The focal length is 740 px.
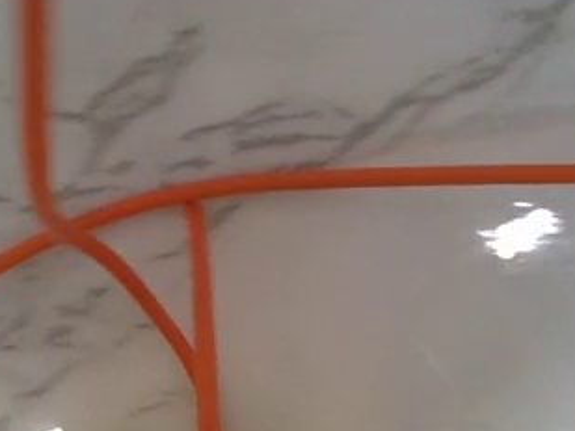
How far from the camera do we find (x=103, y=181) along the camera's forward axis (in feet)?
0.24

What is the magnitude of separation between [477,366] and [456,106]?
3.0 cm

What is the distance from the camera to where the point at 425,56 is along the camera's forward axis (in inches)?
2.86

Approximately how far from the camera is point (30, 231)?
7.5 cm

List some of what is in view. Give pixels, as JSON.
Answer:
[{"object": "orange cable", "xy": [205, 363]}]

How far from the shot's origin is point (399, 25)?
0.07 metres

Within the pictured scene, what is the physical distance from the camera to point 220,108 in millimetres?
72

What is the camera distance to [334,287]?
0.08m

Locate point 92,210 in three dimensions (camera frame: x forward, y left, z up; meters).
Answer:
(0.074, 0.020, 0.000)

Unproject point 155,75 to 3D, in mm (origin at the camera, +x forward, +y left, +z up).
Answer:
(71, 13, 13)

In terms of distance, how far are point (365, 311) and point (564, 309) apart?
2.2cm

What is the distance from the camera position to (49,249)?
7.5 cm

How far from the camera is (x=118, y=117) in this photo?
7.2 cm

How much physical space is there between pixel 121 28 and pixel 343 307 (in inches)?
1.45

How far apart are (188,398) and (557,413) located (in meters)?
0.04
